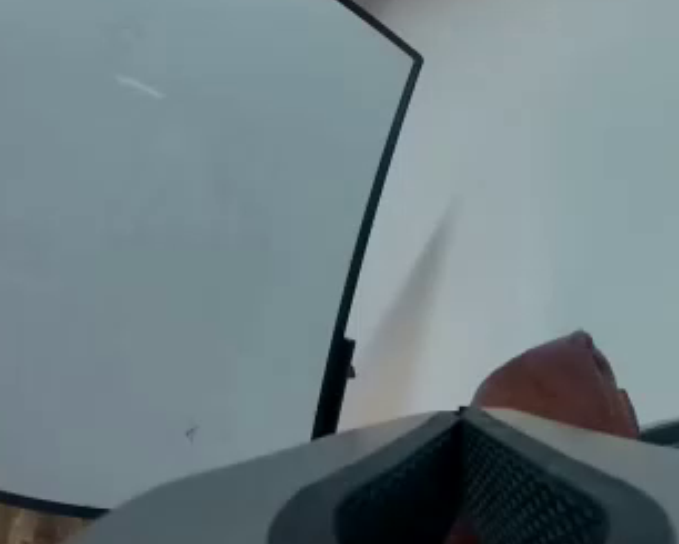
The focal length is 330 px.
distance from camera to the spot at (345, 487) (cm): 6.9
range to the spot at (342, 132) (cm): 56.0
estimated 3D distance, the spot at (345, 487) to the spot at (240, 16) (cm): 61.0
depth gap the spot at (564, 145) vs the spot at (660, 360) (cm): 22.9
